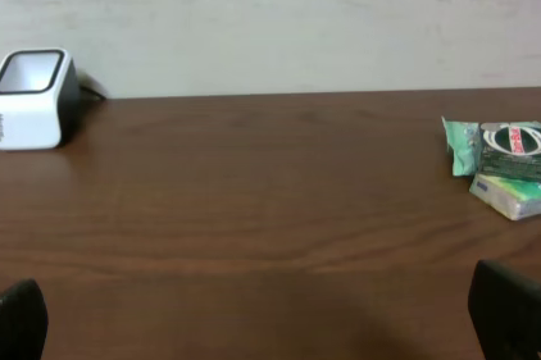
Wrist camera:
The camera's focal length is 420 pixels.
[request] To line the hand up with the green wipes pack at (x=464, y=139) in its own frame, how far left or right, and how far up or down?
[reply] It's 228 millimetres to the right and 94 millimetres down.
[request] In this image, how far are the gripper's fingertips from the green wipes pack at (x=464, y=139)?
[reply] 415 millimetres from the fingertips.
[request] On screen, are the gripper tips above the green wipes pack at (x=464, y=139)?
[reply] No.
